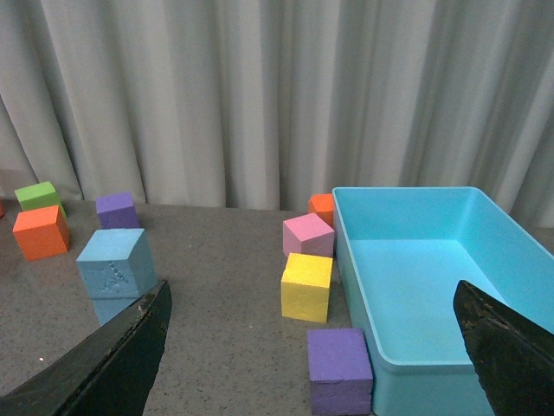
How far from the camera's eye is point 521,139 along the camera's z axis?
23.50 inches

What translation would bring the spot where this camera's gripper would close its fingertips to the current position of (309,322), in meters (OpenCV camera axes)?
(0.034, 0.121, 0.348)

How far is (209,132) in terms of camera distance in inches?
24.94

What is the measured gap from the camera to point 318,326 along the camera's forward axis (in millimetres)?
442

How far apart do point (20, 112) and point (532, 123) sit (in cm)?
90.2

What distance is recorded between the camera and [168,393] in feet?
1.196

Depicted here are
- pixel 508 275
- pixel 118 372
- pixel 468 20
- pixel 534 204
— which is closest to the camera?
pixel 118 372

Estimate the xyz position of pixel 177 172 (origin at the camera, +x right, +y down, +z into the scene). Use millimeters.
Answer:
(-202, -79, 693)

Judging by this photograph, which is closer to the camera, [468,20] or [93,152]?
[468,20]

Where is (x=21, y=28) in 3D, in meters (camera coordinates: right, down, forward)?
(-0.425, -0.306, 0.568)

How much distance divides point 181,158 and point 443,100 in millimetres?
502

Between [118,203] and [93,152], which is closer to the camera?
[118,203]

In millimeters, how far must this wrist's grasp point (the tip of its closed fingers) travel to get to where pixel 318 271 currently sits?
344

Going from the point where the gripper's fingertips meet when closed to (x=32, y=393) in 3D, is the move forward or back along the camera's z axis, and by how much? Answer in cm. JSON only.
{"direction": "back", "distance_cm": 4.0}

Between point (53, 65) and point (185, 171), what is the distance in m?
0.293

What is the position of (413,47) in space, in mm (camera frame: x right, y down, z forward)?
(213, -258, 535)

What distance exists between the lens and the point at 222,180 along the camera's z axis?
0.695m

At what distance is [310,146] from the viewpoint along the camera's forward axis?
66.5 cm

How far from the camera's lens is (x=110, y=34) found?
0.566 meters

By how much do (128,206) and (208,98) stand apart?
0.766 feet

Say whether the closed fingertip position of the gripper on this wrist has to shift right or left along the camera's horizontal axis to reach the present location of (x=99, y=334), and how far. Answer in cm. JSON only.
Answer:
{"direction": "left", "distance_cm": 4.7}

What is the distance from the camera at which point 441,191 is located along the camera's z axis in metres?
0.565

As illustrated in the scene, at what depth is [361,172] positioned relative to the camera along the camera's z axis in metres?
0.715

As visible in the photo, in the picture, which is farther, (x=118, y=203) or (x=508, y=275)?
(x=118, y=203)

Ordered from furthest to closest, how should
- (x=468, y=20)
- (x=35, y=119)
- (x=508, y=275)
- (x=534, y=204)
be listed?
(x=534, y=204)
(x=35, y=119)
(x=468, y=20)
(x=508, y=275)

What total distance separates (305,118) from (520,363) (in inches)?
23.77

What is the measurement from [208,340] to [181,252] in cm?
19.5
